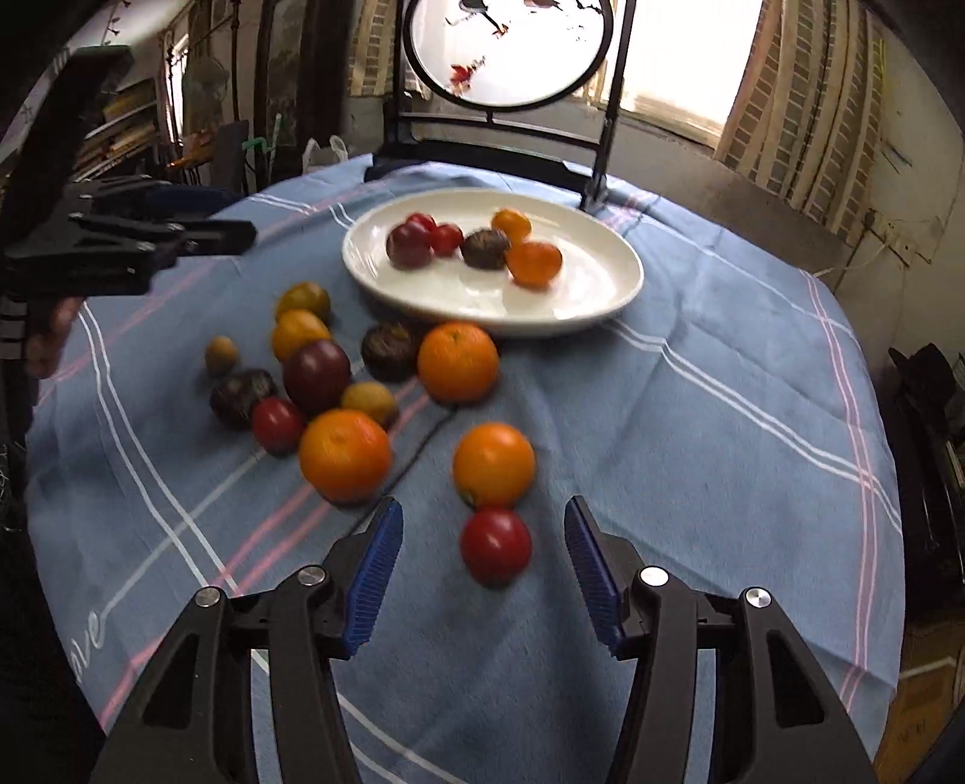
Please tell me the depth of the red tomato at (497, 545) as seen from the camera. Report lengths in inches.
Approximately 5.4 in

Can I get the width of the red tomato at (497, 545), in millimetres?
Approximately 29 mm

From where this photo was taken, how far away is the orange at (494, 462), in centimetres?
Approximately 15.6 cm

